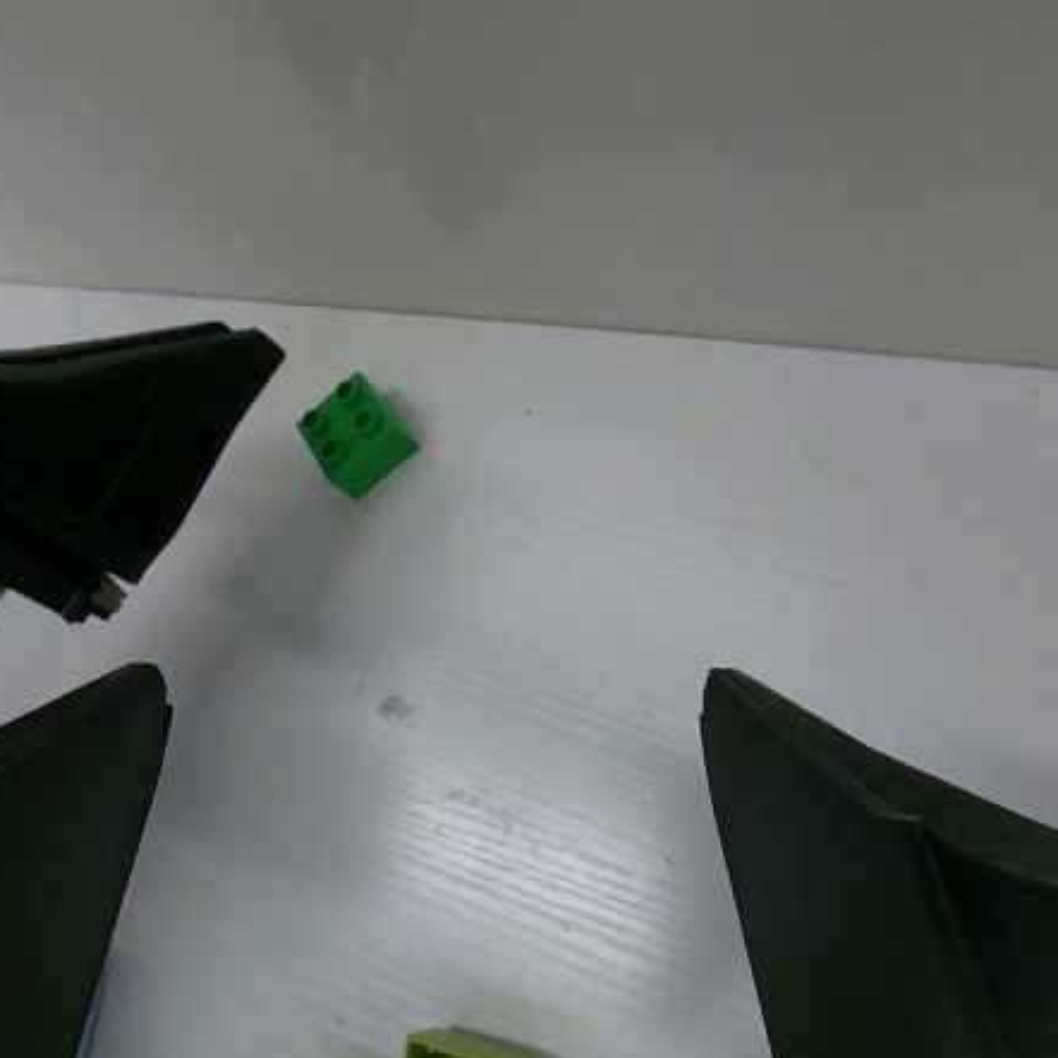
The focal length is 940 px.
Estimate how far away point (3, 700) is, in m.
0.40
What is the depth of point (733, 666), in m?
0.27
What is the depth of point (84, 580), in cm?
27.1
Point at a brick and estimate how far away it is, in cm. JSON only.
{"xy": [357, 436], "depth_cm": 33.7}
